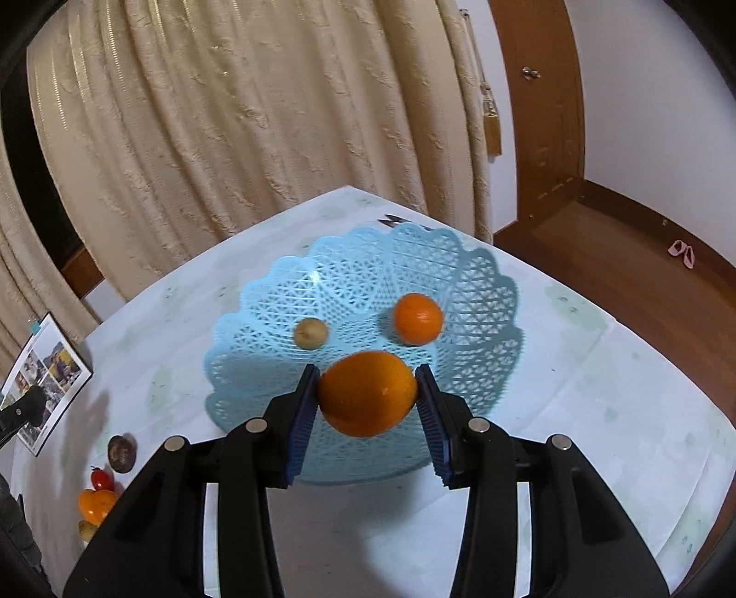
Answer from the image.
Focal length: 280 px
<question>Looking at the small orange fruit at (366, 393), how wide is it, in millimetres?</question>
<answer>about 40 mm</answer>
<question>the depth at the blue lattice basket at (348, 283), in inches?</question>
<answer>about 10.3 in</answer>
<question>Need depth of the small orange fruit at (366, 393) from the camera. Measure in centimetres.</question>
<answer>about 10.2 cm</answer>
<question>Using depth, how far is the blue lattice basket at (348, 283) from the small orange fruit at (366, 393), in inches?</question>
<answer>about 6.7 in</answer>
